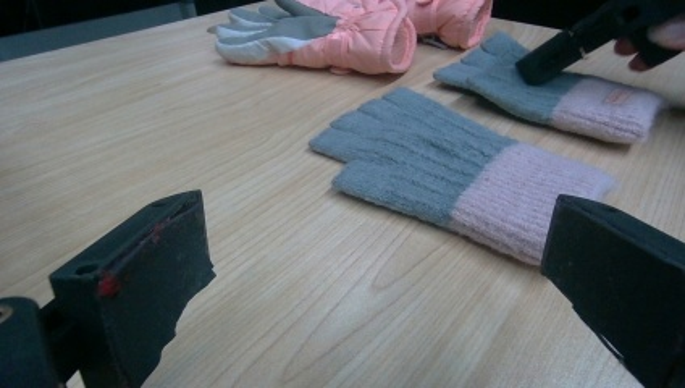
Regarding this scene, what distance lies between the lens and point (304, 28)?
321 millimetres

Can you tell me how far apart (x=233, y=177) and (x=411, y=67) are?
21.3 centimetres

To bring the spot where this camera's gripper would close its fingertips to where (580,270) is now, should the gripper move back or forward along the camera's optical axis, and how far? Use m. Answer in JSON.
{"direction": "back", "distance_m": 0.035}

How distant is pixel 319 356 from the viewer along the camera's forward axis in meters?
0.127

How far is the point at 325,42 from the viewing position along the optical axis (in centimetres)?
30.6

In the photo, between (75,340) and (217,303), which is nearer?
(75,340)

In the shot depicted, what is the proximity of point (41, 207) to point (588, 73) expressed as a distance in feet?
1.410

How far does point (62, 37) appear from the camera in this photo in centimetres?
126.4

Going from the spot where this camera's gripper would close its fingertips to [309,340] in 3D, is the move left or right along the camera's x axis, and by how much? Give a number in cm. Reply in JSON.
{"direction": "left", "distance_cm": 2.2}

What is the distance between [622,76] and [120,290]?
0.403 m

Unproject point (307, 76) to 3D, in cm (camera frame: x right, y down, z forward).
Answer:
(-3.2, -10.8, 32.2)

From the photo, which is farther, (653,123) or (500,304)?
(653,123)

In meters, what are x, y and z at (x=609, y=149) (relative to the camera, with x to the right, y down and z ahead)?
(0.172, -0.029, 0.224)

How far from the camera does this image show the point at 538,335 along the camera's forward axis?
13.2cm

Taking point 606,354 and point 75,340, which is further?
point 606,354

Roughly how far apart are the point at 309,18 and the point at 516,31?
25.8cm

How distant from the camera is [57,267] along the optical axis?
0.527 ft

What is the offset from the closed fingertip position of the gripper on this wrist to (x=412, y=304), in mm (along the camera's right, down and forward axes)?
(19, 38, 30)

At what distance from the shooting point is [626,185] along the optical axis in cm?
19.7

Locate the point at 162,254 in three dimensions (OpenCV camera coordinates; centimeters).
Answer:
(-3.9, 1.3, 7.5)

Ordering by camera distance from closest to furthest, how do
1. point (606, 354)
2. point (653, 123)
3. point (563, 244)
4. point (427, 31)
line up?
point (563, 244) → point (606, 354) → point (653, 123) → point (427, 31)

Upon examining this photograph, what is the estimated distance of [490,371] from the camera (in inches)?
4.82

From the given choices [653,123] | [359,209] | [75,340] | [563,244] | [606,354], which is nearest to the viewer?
[75,340]

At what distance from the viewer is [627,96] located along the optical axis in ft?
0.790

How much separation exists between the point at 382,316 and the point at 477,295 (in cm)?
4.1

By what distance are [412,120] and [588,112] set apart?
11.8cm

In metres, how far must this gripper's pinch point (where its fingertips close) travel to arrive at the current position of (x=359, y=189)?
0.074
